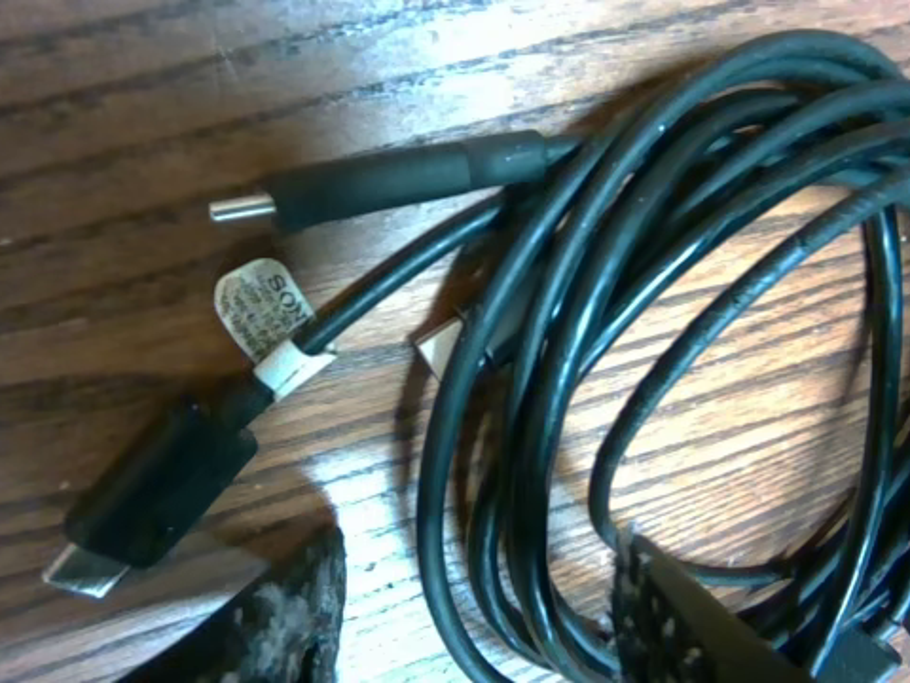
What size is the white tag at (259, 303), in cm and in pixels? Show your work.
Real size ≈ 1.1 cm
Opposite edges: (237, 269), (284, 340)
Size in the image = √((284 - 237)² + (340 - 269)²) = 85 px
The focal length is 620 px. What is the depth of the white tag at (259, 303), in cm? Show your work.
Distance = focal length × real size / size in the image = 620 × 1.1 / 85 = 8.0 cm
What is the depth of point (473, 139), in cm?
8.2
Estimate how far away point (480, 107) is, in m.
0.082
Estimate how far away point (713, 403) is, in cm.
11.7
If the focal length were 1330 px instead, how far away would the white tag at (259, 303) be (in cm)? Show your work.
Distance = focal length × real size / size in the image = 1330 × 1.1 / 85 = 17.2 cm
